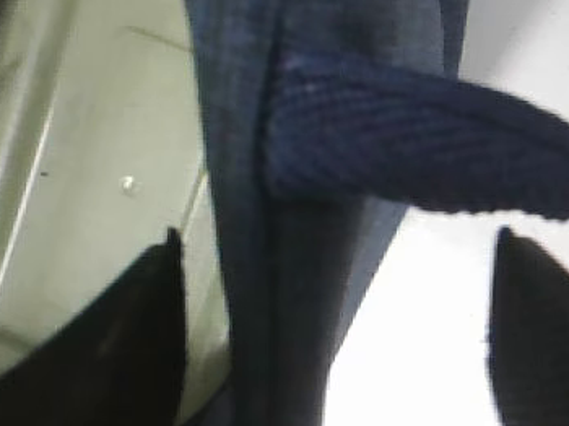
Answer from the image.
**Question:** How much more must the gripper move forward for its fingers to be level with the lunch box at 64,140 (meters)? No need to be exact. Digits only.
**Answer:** 0.07

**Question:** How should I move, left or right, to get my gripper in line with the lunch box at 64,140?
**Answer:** left

